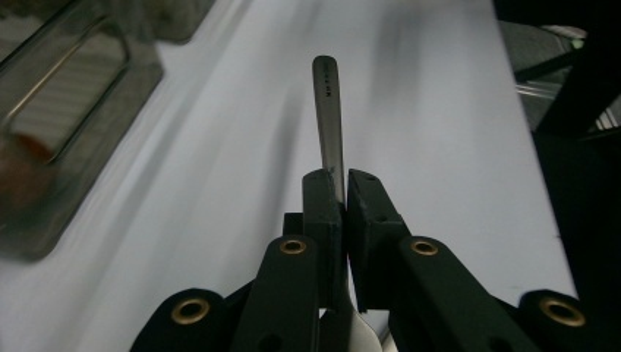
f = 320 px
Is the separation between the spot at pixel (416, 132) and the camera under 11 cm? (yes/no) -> No
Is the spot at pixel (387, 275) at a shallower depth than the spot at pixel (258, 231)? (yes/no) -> Yes
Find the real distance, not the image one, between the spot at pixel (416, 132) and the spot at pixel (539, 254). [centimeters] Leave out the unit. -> 10.0
